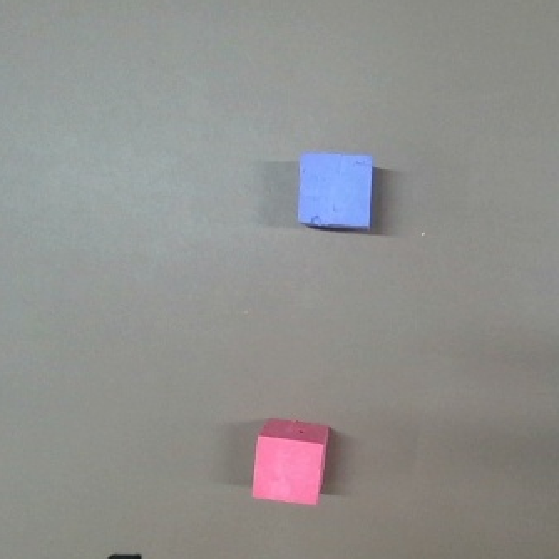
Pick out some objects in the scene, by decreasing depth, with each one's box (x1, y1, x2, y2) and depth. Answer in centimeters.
1. pink cube: [253, 418, 330, 505]; 58.4 cm
2. blue cube: [298, 152, 373, 229]; 54.7 cm

